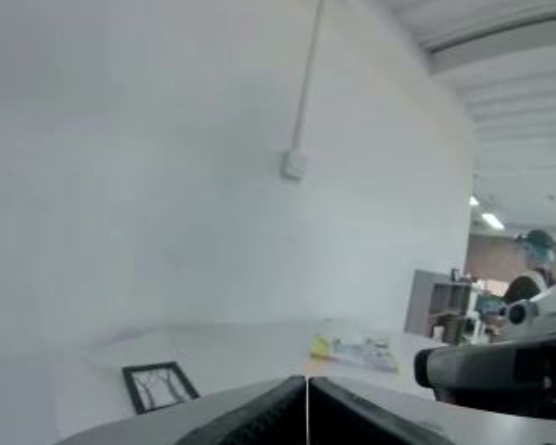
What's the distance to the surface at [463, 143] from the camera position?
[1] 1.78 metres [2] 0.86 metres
1
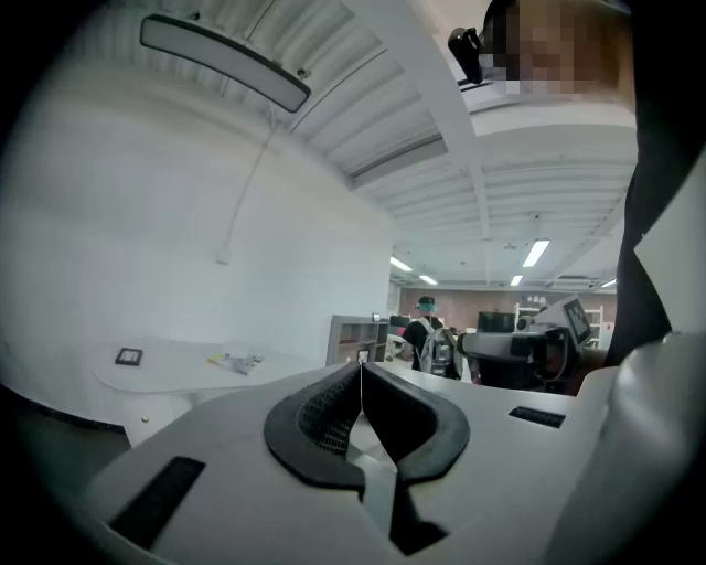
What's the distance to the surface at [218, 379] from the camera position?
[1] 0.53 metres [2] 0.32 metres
1
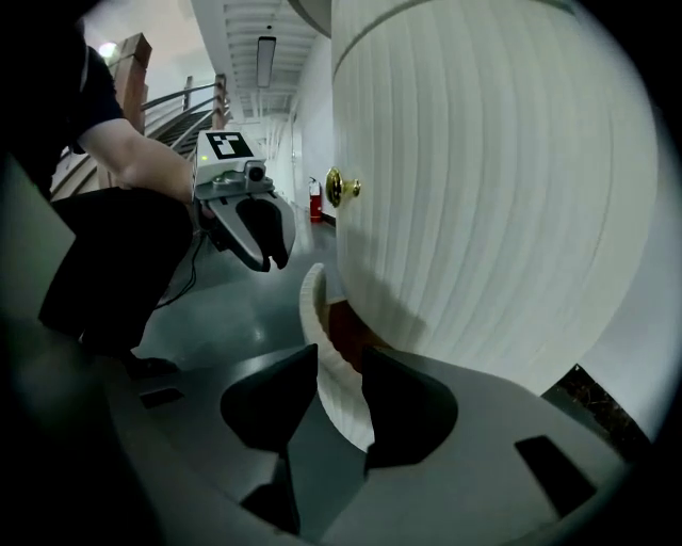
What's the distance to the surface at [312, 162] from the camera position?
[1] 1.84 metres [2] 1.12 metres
1
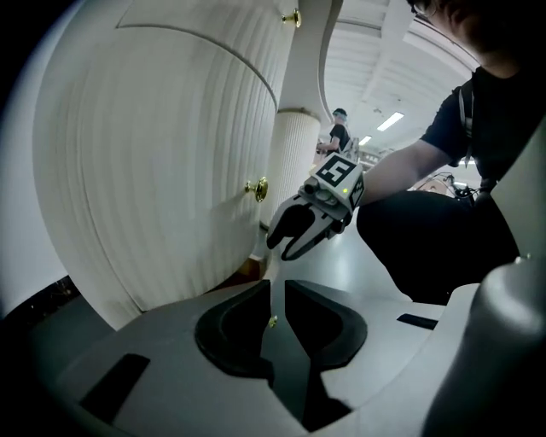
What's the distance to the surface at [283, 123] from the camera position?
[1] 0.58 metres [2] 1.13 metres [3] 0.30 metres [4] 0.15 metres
1
